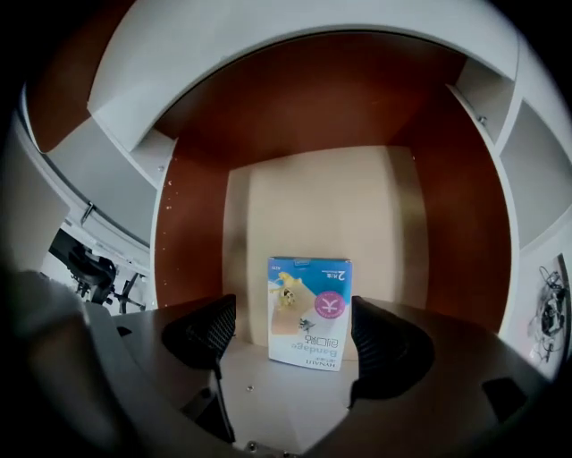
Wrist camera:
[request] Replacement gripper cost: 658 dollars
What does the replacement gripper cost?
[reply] The replacement gripper costs 658 dollars.
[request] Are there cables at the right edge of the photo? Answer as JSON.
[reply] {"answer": "yes"}
[request] Kindly provide the distance between pixel (281, 339) and the point seen at (313, 197).
[reply] 191 millimetres.
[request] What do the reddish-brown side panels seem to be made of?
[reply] They seem to be made of wood or a wood-like board.
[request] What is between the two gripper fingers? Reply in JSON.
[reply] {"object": "bandage box"}
[request] Does the gap between the lens and the point seen at (313, 197) exceed 70 millimetres?
[reply] Yep.
